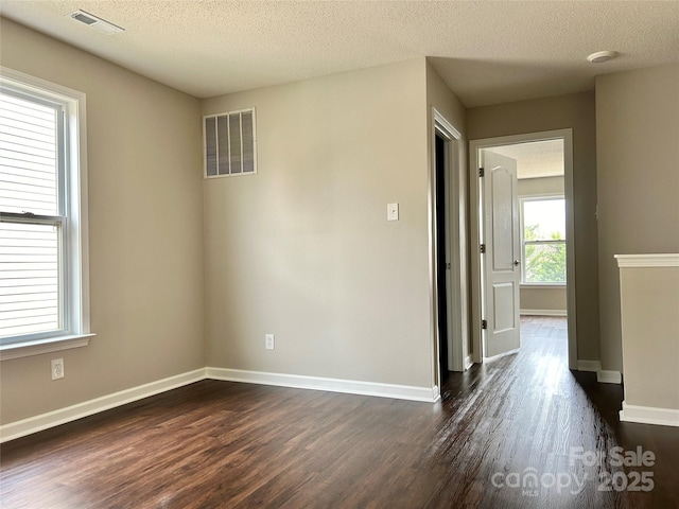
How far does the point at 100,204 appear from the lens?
331 centimetres

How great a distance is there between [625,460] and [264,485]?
5.58 feet

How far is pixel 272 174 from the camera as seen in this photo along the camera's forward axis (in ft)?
13.0

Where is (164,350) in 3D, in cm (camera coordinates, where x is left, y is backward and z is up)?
(137, -382, -75)

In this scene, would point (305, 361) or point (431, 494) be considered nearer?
point (431, 494)

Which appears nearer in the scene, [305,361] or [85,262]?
[85,262]

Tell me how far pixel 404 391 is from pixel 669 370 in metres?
1.61

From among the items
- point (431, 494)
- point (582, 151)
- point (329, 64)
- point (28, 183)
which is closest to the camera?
point (431, 494)

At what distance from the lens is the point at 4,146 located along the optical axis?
9.27ft

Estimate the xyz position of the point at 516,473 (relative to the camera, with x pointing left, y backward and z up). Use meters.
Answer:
(-0.80, -2.21, -0.99)

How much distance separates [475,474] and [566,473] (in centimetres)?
40

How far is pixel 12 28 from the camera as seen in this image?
2.80 m

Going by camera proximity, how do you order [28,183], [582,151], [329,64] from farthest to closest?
[582,151] → [329,64] → [28,183]

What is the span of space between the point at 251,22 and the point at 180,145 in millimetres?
1486

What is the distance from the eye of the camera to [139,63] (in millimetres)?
3434

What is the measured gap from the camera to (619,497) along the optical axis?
1.98 metres

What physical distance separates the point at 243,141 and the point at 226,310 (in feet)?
4.69

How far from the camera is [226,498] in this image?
6.59 ft

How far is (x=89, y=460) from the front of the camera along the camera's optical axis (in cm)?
243

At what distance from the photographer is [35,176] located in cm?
298

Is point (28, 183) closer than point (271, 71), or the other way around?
point (28, 183)

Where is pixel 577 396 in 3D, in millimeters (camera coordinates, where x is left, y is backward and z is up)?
(-1682, -3449, -1000)

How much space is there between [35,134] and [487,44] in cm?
291
